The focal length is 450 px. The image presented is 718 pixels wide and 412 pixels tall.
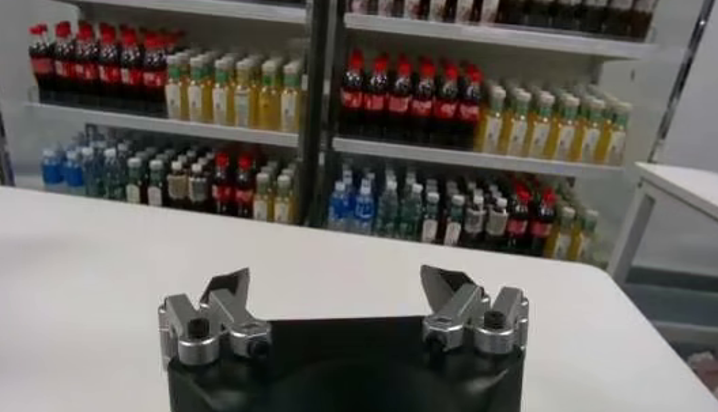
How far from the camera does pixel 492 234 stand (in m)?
1.463

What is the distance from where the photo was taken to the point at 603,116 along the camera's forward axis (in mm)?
1352

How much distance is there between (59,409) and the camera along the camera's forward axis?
1.033 ft

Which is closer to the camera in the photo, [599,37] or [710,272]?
[599,37]

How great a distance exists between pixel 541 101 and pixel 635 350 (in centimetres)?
101.8

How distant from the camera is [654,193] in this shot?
1.159 meters

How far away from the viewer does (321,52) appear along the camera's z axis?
1.224 metres

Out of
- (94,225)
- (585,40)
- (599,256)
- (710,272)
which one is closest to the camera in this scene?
(94,225)

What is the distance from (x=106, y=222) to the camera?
579 mm

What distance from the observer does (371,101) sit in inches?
53.70

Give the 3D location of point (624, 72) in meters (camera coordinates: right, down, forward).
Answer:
(0.885, -0.443, 1.518)

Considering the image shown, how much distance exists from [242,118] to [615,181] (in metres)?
1.178

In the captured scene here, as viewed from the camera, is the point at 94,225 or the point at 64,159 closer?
the point at 94,225

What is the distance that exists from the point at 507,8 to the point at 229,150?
100.3cm

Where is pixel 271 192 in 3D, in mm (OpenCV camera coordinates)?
(-288, -44, 1473)

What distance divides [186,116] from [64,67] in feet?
1.306

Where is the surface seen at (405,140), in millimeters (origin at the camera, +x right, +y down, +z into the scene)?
(144, -201, 1402)

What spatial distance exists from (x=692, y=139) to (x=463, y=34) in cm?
128.6

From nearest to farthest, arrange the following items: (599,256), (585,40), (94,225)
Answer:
1. (94,225)
2. (585,40)
3. (599,256)

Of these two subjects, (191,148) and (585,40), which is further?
(191,148)

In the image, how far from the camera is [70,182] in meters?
1.479

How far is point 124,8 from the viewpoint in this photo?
5.100 feet

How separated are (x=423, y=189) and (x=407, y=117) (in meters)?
0.266
